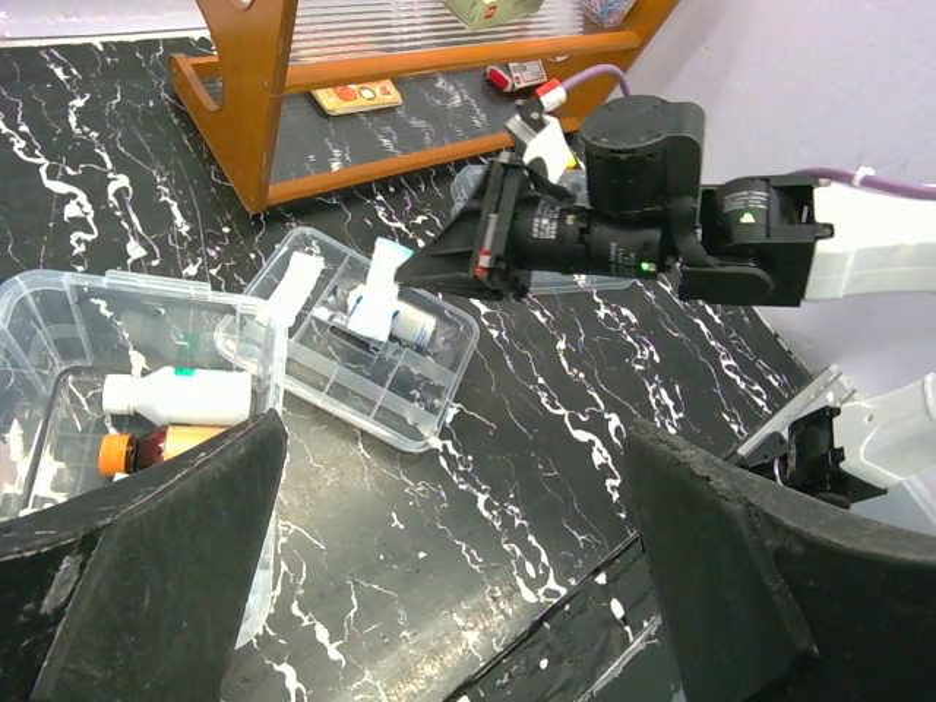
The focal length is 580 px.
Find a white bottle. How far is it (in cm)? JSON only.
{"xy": [170, 395], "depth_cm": 41.0}
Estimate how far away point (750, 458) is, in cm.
64.1
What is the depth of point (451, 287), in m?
0.451
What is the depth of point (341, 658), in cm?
41.7
